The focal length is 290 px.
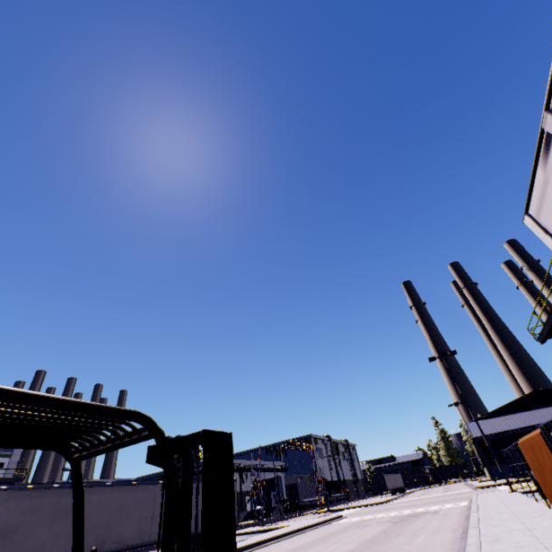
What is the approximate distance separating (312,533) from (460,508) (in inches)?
379

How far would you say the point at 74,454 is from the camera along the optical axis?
1.98m

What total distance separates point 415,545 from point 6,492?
1580cm

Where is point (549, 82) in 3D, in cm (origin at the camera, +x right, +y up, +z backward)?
(1266, 896, -1328)

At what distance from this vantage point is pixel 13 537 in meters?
11.3

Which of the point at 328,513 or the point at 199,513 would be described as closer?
the point at 199,513

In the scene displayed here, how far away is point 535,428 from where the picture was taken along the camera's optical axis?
44.7m

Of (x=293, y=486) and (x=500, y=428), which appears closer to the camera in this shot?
(x=500, y=428)

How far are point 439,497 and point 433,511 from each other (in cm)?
1694

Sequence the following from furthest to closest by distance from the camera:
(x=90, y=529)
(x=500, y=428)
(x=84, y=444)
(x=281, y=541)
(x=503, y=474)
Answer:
(x=500, y=428)
(x=503, y=474)
(x=281, y=541)
(x=90, y=529)
(x=84, y=444)

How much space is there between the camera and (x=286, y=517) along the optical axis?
40670 millimetres

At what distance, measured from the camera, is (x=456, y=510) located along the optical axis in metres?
18.0

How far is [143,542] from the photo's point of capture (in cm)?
1499

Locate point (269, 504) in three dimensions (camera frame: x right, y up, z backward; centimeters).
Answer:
(-141, -4955, -6232)

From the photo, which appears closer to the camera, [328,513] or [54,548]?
[54,548]

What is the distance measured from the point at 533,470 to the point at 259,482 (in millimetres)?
29656

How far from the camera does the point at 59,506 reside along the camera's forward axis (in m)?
12.8

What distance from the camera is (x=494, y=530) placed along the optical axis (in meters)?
8.55

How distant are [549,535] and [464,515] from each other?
1073cm

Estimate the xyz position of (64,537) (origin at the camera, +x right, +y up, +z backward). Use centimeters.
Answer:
(-922, -1136, -1251)

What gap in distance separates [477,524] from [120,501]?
16.1 metres

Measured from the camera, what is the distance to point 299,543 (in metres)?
15.3

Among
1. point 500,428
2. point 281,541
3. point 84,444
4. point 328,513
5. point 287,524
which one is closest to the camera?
point 84,444
